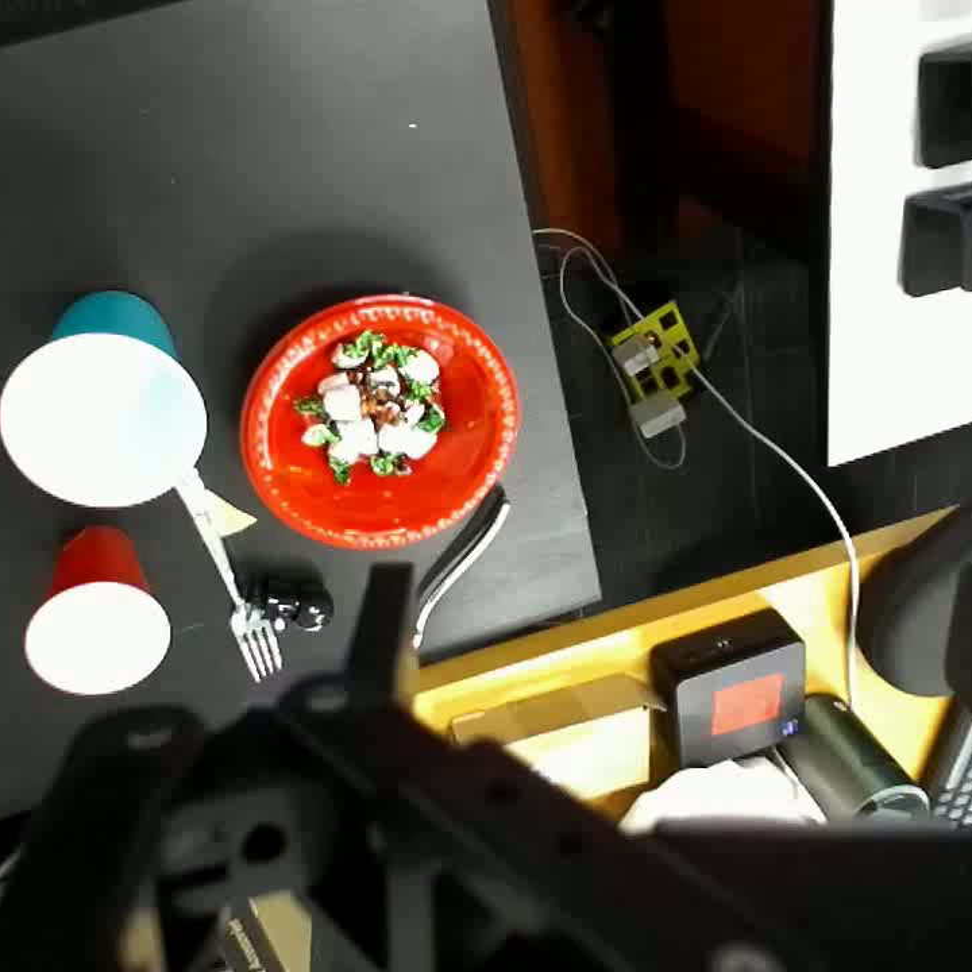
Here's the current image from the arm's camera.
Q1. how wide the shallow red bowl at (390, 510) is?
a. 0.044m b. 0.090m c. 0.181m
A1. c. 0.181m

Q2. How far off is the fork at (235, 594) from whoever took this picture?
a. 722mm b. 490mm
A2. a. 722mm

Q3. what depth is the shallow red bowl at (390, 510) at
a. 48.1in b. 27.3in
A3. b. 27.3in

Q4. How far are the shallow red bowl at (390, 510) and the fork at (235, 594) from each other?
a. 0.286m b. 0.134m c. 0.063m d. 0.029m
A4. b. 0.134m

